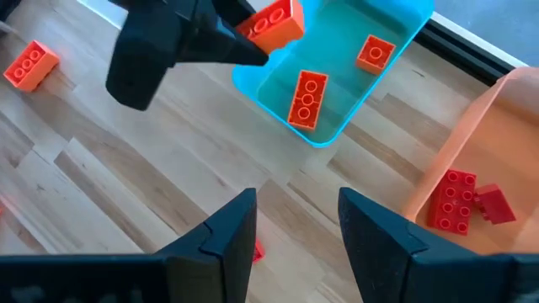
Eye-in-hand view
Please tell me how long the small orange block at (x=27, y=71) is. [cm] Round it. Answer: Approximately 7 cm.
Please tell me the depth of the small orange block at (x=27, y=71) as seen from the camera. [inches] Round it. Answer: Estimated at 15 in.
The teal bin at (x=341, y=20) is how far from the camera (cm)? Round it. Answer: 34 cm, roughly.
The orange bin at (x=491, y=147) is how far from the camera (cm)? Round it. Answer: Close to 30 cm.
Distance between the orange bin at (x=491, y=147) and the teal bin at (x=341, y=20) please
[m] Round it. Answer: Roughly 0.23 m.
